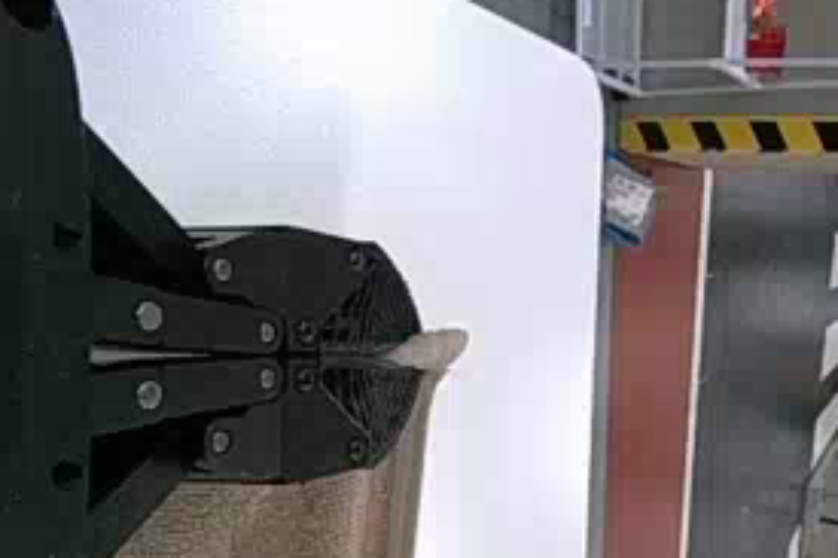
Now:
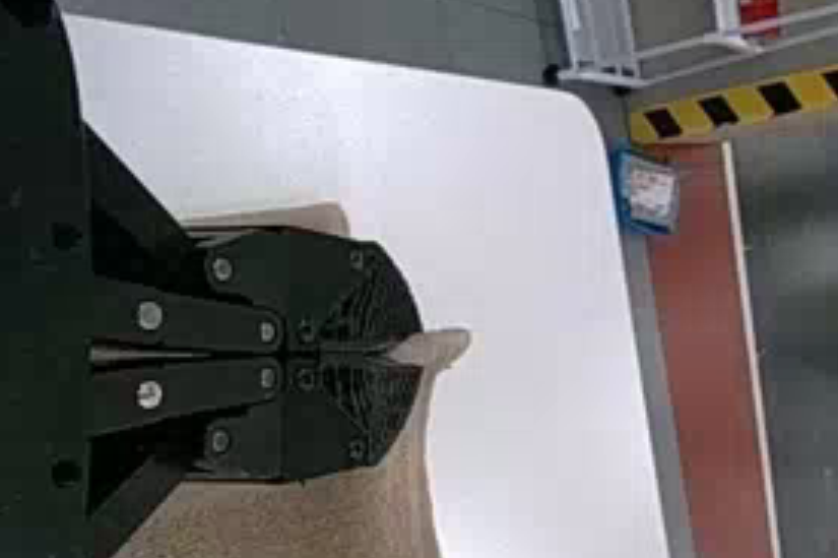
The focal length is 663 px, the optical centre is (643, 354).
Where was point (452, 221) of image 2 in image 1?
[449, 143]
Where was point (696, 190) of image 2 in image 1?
[671, 208]
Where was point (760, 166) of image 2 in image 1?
[737, 201]
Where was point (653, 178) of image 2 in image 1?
[633, 186]
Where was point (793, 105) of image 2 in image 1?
[780, 146]
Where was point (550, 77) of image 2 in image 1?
hidden
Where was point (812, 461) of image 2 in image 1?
[732, 496]
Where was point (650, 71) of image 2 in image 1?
[650, 83]
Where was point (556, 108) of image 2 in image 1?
[568, 67]
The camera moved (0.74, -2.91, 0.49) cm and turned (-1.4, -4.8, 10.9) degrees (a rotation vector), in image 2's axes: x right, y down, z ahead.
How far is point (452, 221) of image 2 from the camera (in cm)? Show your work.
Match in image 1: (449, 143)
Lens distortion: small
Without the rotation = (449, 143) rotated by (1.4, 4.8, -10.9) degrees = (469, 165)
Parallax in y = 165 - 221 = -56 px
Pixels from centre = 165 - 354 = -189 px
Depth = (focal length × move down - pixels from centre × move ahead) / parallax = (663 × (-2.91) - (-189) × 0.49) / (-56) = (-1929.33 - (-92.61)) / (-56) = -1836.72 / (-56) = 32.8 cm
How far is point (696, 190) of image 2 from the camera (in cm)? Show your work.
Match in image 1: (671, 208)
Lens distortion: small
Without the rotation = (671, 208) rotated by (1.4, 4.8, -10.9) degrees = (697, 182)
Parallax in y = 182 - 190 = -8 px, too small to triangulate
Estimated depth ≈ 265.4 cm
